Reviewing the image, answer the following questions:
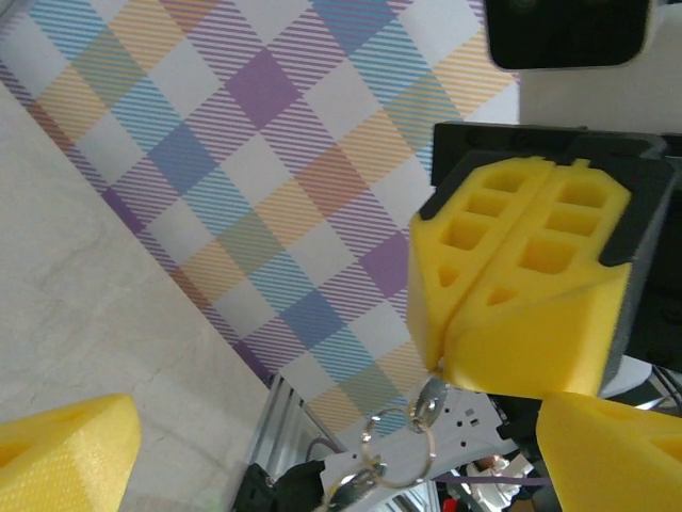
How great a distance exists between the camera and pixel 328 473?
446 millimetres

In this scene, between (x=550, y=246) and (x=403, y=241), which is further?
(x=403, y=241)

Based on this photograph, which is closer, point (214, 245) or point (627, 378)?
point (627, 378)

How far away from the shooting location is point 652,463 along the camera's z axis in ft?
0.203

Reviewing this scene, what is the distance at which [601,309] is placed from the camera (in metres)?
0.081

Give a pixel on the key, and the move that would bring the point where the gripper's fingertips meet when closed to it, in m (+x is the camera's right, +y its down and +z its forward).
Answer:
[428,403], offset (0.019, -0.005, -0.006)

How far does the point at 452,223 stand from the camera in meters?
0.106

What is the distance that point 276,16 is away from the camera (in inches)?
24.15

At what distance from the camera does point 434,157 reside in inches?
6.07

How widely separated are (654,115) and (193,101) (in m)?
0.658

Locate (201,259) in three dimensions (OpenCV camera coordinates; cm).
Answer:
(-23.4, 0.4, 73.5)

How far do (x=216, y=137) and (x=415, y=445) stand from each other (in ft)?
1.747

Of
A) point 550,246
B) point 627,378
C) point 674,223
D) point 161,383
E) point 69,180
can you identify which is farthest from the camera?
point 69,180

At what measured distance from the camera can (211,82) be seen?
64.8cm

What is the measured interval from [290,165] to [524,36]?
577mm

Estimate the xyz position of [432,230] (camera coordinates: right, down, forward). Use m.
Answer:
(0.024, -0.007, 0.105)

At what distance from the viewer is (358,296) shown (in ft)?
2.401

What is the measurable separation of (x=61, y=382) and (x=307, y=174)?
17.09 inches
